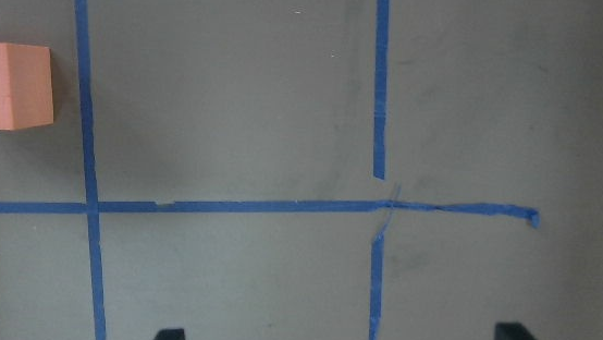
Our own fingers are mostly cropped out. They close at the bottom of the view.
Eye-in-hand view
To be level with the cube, the gripper must still advance 208 mm.
To aim directly at the cube, the end effector must shift, in its own camera frame, up.
The left-right offset of the cube with respect to the end effector is 225 mm to the left.
